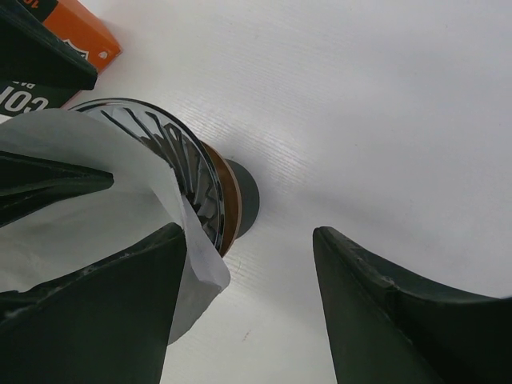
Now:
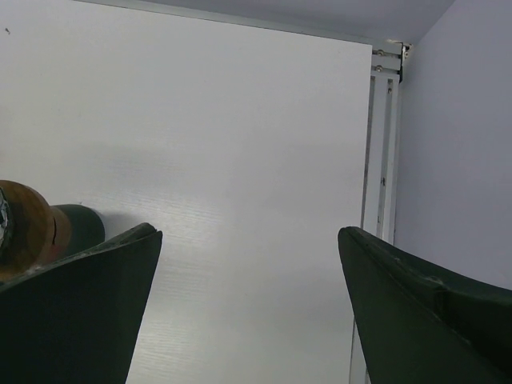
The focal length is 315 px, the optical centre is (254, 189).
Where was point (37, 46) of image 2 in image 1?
out of view
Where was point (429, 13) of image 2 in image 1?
out of view
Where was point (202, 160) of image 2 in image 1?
[407, 146]
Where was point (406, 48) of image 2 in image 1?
out of view
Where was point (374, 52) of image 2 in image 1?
out of view
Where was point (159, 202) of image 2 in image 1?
[331, 187]
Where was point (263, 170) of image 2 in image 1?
[493, 187]
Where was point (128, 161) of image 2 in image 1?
[305, 118]
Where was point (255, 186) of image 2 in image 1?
[473, 205]
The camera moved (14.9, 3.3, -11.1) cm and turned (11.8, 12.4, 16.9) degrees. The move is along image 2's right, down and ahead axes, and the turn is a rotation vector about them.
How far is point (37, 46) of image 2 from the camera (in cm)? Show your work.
Same point in image 1: out of view, so can't triangulate
Depth ≈ 47.8 cm
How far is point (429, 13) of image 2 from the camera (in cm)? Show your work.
Same point in image 1: out of view, so can't triangulate
Depth ≈ 45.6 cm
